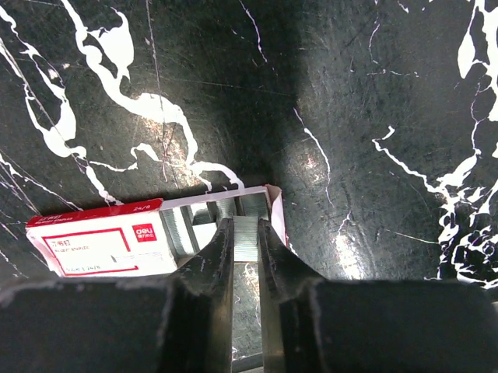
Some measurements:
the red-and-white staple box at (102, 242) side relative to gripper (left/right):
Left.
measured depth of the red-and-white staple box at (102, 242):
15 cm.
